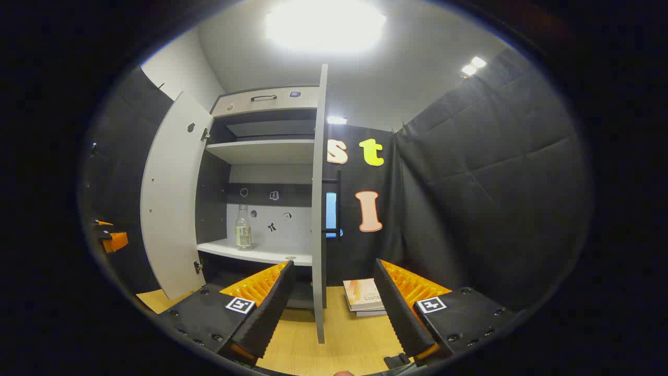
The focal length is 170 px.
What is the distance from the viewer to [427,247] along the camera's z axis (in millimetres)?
850

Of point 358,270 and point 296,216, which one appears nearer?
point 296,216

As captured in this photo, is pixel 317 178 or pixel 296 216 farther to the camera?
pixel 296 216

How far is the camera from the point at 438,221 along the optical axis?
2.717ft

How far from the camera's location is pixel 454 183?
0.73 meters

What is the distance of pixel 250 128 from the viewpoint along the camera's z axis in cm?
74.2

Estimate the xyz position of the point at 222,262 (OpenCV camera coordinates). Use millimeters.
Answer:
(-562, 404, 622)

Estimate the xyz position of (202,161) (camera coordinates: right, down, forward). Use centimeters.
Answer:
(-57.0, -14.9, 54.5)

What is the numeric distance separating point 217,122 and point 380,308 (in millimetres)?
1201

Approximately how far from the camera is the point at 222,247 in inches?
21.14

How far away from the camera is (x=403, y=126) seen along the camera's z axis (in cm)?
124.5

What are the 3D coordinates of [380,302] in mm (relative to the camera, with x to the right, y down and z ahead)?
(187, 503, 513)

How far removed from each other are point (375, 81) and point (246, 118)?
1.61 m

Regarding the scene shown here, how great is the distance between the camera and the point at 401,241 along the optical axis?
3.515ft

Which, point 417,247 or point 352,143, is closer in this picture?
point 417,247

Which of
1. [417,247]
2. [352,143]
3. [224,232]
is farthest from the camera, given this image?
[352,143]

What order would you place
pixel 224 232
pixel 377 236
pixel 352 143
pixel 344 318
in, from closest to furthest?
pixel 344 318
pixel 224 232
pixel 377 236
pixel 352 143

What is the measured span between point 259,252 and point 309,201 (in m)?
0.38

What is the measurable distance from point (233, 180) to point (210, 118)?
411 millimetres

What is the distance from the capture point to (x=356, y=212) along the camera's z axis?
3.544 ft

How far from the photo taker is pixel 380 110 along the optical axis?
1.75 meters

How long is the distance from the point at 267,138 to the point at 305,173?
334 mm

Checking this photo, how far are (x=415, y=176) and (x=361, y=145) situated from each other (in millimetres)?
512
